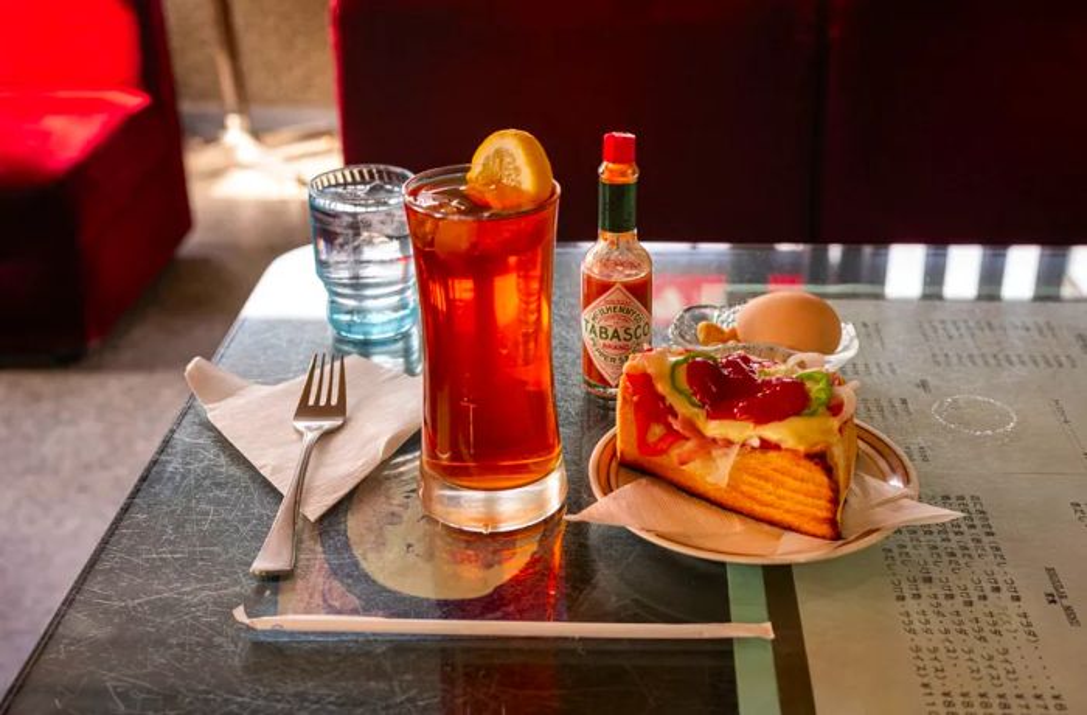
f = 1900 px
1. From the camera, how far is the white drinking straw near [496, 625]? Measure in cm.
78.4 centimetres
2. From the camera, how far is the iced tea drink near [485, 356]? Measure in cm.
82.5 centimetres
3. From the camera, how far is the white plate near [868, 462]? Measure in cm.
86.8 centimetres
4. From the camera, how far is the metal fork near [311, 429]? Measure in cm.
92.1 centimetres
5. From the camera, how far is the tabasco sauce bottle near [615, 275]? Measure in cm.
93.0 centimetres
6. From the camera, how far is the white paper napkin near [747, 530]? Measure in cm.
82.4 centimetres
